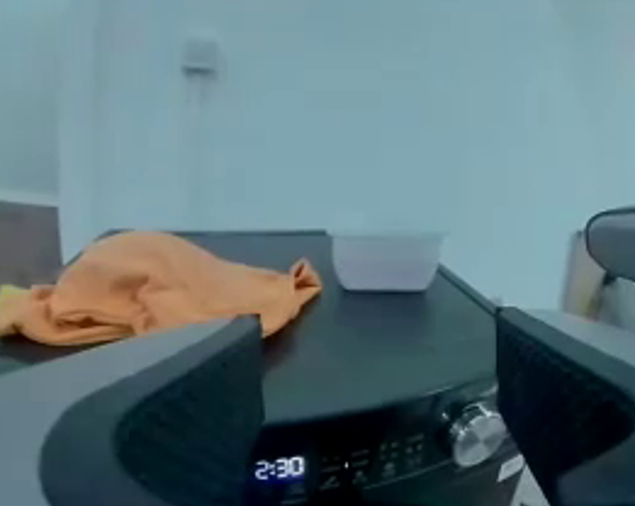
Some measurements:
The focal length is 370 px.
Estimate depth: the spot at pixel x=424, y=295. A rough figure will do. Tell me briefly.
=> In this image, the depth of the spot at pixel x=424, y=295 is roughly 52 cm.
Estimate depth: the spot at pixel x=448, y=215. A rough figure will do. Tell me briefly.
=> In this image, the depth of the spot at pixel x=448, y=215 is roughly 114 cm.
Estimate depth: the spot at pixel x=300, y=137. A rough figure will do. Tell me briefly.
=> In this image, the depth of the spot at pixel x=300, y=137 is roughly 99 cm.
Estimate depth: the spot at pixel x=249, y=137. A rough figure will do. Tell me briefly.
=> In this image, the depth of the spot at pixel x=249, y=137 is roughly 98 cm.
